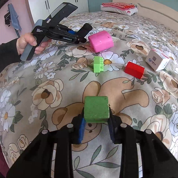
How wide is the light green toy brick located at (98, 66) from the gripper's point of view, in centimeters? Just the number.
2.3
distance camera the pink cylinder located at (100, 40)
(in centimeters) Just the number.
19.1
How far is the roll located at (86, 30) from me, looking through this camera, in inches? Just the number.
8.3
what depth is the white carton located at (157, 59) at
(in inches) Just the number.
6.1
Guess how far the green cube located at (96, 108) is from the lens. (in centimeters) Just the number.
9.9
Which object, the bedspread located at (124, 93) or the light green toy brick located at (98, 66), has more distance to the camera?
light green toy brick
